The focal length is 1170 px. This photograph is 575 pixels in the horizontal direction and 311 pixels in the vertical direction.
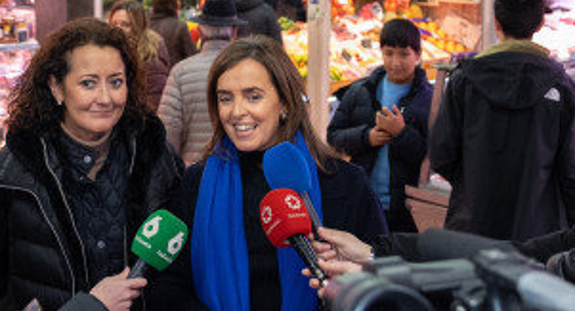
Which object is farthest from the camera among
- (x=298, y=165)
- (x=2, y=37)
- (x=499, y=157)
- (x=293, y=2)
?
(x=293, y=2)

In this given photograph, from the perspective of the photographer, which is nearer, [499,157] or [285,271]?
[285,271]

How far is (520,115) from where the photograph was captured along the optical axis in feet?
15.2

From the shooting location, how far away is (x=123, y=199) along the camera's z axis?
2.97 meters

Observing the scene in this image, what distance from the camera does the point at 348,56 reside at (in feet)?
26.2

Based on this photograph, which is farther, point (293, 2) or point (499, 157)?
point (293, 2)

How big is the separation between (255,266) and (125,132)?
1.65 feet

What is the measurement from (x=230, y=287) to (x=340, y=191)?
1.25ft

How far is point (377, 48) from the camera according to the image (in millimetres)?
8418

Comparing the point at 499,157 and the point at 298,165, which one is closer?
the point at 298,165

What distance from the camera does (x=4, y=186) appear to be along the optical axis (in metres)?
2.83

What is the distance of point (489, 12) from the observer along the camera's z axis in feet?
27.6

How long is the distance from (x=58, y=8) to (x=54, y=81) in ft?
20.4

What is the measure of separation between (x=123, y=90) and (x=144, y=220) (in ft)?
1.17

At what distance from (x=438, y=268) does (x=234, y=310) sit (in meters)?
1.63

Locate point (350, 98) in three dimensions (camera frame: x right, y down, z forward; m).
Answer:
(0.30, -0.27, 5.63)

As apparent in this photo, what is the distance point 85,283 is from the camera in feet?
9.30

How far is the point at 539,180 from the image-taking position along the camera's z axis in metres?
4.62

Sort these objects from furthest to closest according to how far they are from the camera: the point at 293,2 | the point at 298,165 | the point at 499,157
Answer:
the point at 293,2 → the point at 499,157 → the point at 298,165

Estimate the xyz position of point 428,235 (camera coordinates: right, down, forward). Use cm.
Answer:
(18, 10, 150)

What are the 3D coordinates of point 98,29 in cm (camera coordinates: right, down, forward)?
(-50, -34, 312)

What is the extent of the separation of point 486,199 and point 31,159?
235 cm

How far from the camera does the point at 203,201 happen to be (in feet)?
9.80
